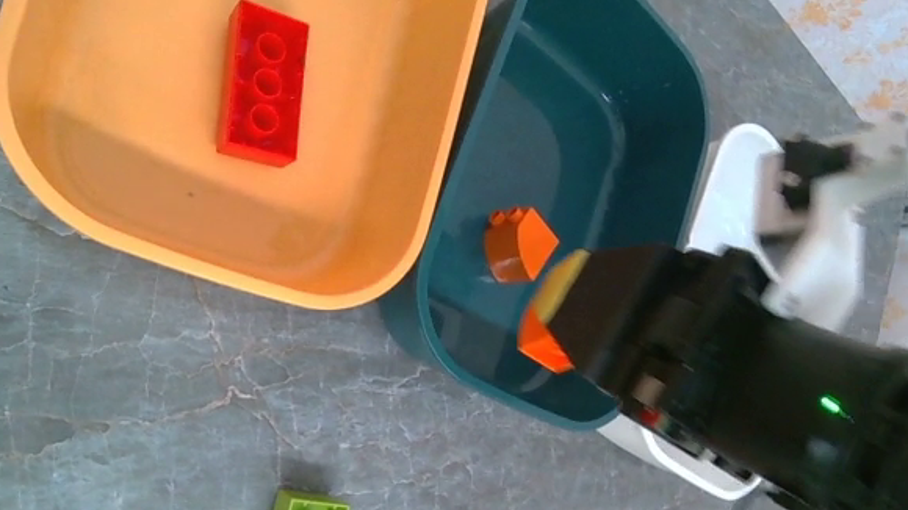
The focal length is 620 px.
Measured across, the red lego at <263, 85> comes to 3.3 cm.
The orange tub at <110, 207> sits 26.0 cm from the camera.
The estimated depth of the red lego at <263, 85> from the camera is 27.3 cm.
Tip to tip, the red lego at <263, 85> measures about 6.6 cm.
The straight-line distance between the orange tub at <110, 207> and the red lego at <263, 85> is 8.5 cm.
